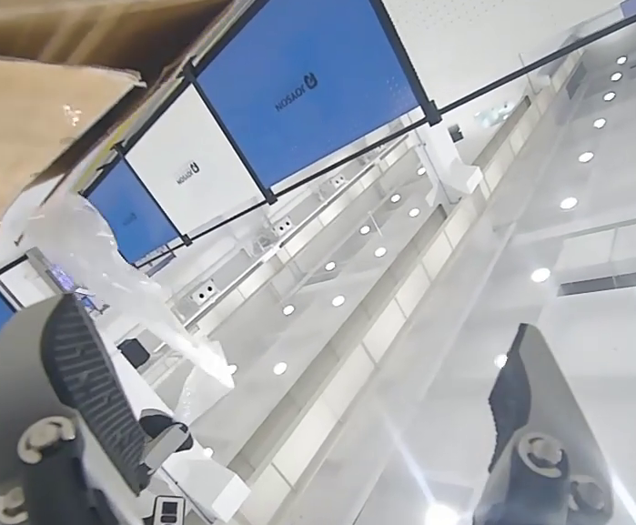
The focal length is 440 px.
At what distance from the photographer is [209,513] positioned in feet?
24.11

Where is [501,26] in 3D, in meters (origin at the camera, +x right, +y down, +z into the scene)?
(0.832, -1.070, 2.073)

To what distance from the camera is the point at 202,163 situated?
12.004ft

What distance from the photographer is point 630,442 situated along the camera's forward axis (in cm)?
636.7

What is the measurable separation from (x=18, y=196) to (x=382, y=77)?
242.8 cm

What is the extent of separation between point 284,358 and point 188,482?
11.042 feet

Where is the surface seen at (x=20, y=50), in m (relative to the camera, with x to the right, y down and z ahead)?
(-0.146, -0.105, 0.213)

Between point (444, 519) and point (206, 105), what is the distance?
747.7 centimetres

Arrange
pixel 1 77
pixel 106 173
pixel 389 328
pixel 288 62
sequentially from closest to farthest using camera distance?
pixel 1 77, pixel 288 62, pixel 106 173, pixel 389 328

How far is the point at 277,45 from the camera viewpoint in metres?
2.71

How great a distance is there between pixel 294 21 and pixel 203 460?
24.175ft

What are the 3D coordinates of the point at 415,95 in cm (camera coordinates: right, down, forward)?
(52.4, -90.0, 245.2)

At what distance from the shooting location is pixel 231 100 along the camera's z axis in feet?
10.25

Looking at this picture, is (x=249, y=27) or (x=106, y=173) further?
(x=106, y=173)

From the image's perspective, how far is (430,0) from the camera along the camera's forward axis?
7.114 ft

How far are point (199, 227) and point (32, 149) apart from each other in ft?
13.20

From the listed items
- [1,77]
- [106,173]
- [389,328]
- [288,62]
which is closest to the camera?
[1,77]

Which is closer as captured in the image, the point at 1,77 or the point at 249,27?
the point at 1,77

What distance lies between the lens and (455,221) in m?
11.24

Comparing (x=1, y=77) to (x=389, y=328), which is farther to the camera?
(x=389, y=328)

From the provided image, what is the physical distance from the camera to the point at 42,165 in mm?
311

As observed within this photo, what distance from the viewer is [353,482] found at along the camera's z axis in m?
8.41

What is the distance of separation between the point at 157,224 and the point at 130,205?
0.39 metres
